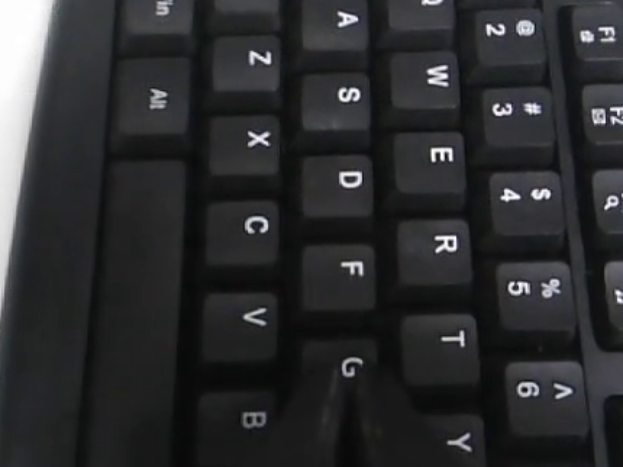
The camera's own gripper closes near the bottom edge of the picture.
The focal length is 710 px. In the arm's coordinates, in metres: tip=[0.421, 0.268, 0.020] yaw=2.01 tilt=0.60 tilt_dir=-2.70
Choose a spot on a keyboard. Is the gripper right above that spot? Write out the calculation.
Keyboard: pixel (346, 180)
Where the gripper would land: (345, 452)
Gap right in the picture ≈ 0.000 m
Gap up in the picture ≈ 0.053 m
Picture right, in the arm's axes = (cos(yaw), sin(yaw)) = (cos(2.01), sin(2.01)) = (-0.425, 0.905)
Picture up, in the arm's axes = (-sin(yaw), cos(yaw)) = (-0.905, -0.425)
Move = gap right · picture right + gap up · picture up = 0.000 · (-0.425, 0.905) + 0.053 · (-0.905, -0.425) = (-0.048, -0.023) m
New position = tip + move = (0.421, 0.268) + (-0.048, -0.023) = (0.373, 0.245) m
Distance to move = √((-0.048)² + (-0.023)²) = 0.053 m
Lined up (within 0.02 m)? 0.053 ≥ 0.02, so no
